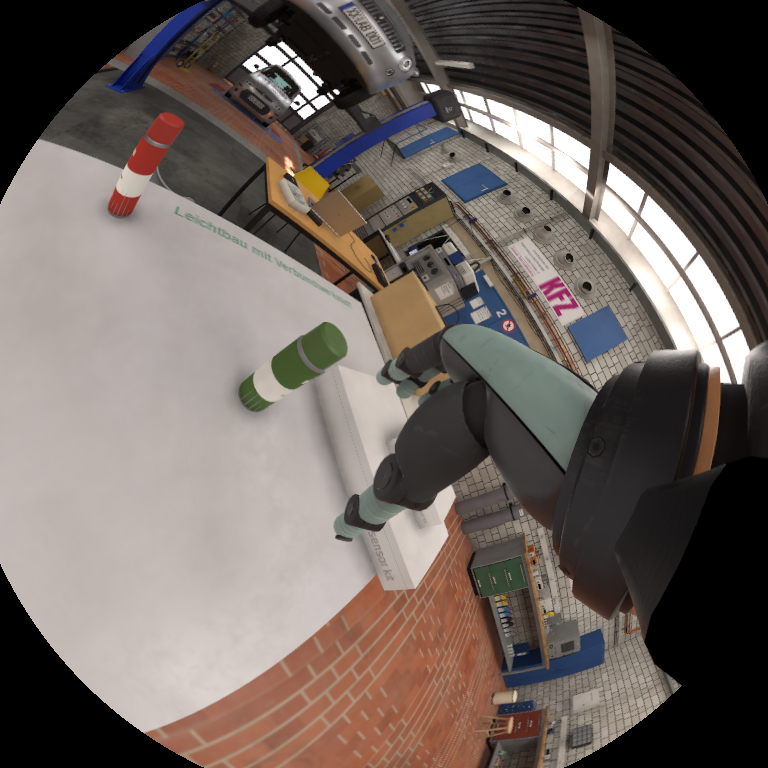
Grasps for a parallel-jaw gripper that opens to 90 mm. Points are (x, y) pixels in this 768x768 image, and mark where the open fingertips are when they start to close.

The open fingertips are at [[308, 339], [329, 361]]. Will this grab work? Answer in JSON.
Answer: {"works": false, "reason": "too_narrow"}

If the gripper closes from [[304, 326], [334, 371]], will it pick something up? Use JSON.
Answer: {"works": true}

